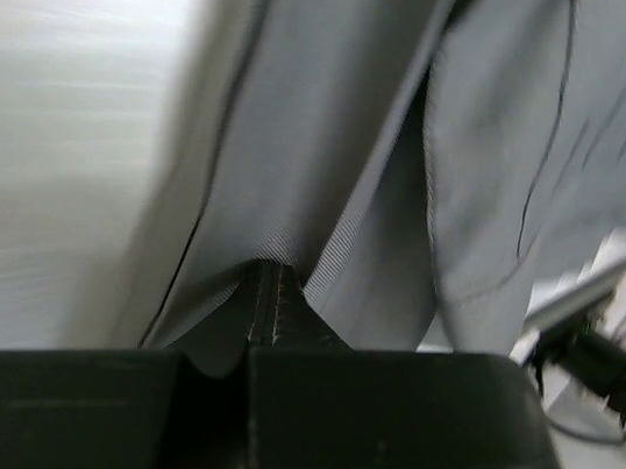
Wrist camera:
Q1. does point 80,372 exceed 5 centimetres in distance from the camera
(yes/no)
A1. no

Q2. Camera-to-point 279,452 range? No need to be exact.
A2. around 3 centimetres

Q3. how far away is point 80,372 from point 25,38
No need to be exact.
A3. around 7 centimetres

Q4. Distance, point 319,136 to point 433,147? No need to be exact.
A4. around 4 centimetres

